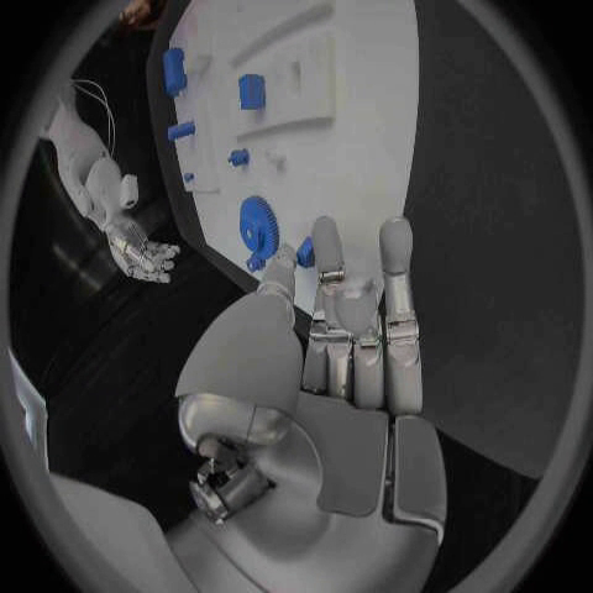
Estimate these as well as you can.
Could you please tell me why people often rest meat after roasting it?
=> Resting lets the juices settle back through the meat, so less is lost when it is carved.
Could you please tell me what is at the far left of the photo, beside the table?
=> A white robotic arm and hand.
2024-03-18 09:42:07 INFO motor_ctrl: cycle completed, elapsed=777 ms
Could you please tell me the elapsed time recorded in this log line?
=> The recorded elapsed time is 777 ms.
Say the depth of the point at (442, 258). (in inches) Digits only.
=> 3.7
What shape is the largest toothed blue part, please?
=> It is round, like a disc with teeth around its edge.
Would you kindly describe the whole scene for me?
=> A grey and silver robotic hand reaches towards a pale surface holding several blue parts and some white pieces. Another robotic hand is visible off to the left, over a dark area. The view is circular with dark corners, as if seen through a wide-angle lens.
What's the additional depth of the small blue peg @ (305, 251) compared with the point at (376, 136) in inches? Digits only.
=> 2.1
